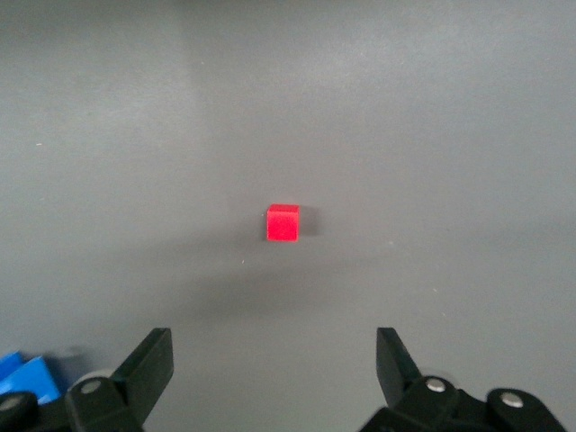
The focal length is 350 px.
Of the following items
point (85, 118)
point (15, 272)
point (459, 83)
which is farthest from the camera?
point (15, 272)

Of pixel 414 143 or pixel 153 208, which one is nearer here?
pixel 414 143

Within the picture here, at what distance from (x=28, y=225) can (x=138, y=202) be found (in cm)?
15.8

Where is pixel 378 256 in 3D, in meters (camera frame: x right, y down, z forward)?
(0.111, 0.049, 0.440)

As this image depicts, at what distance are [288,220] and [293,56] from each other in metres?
0.184

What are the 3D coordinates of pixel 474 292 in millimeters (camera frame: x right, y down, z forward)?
(237, 96, 445)

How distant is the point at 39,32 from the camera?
1.295ft

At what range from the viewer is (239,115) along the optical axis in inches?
15.96

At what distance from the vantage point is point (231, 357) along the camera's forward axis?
0.490m

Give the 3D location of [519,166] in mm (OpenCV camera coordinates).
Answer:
(268, -60, 403)

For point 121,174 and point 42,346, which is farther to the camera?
point 42,346

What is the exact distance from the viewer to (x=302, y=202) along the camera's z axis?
1.403 ft

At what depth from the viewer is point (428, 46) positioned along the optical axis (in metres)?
0.376

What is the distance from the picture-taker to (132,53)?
39.5cm

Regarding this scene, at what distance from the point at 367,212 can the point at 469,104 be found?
0.166m

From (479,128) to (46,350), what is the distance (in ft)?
2.149

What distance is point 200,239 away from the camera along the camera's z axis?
448 mm

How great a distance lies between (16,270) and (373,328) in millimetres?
494

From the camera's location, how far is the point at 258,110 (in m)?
0.403

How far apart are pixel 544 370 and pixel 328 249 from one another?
1.119 feet

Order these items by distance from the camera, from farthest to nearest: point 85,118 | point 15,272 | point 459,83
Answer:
point 15,272, point 85,118, point 459,83

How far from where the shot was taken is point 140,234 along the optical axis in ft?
1.479
